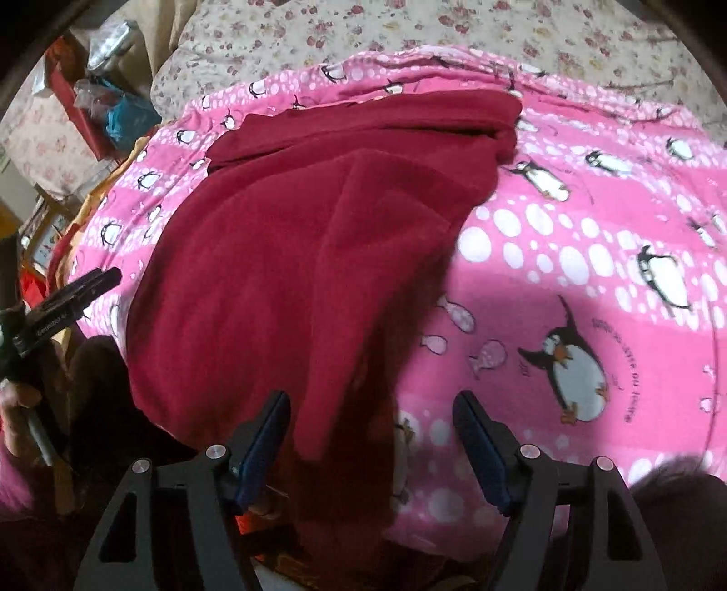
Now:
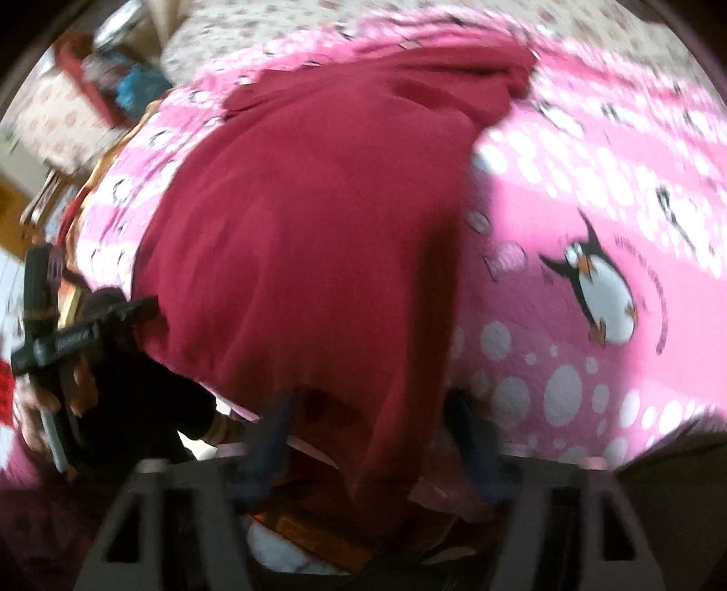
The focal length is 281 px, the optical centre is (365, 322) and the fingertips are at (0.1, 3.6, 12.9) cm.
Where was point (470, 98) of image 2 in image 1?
[458, 174]
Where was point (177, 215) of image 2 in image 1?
[170, 273]
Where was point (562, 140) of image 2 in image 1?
[547, 212]
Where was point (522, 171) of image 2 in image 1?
[506, 256]
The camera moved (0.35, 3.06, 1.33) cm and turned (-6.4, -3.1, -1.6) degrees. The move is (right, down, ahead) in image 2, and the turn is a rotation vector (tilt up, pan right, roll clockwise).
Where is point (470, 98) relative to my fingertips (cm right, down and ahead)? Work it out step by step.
In image 1: (458, 174)
Lens distortion: too large to triangulate
Depth ≈ 12.2 cm
Right of the camera ≈ 6.4 cm
Down from the camera ≈ -13.6 cm
Offset = (right, down, depth) − fingertips = (6.4, -13.6, 12.2) − (0.1, 3.6, 12.9) = (6.3, -17.2, -0.7) cm
Between the fingers? no
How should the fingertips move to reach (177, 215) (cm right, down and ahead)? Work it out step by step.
In image 1: (170, 273)
Lens distortion: too large to triangulate
Depth ≈ 19.6 cm
Right of the camera ≈ -16.7 cm
Down from the camera ≈ -9.5 cm
Offset = (right, down, depth) − fingertips = (-16.7, -9.5, 19.6) − (0.1, 3.6, 12.9) = (-16.8, -13.1, 6.7) cm
Between the fingers? no
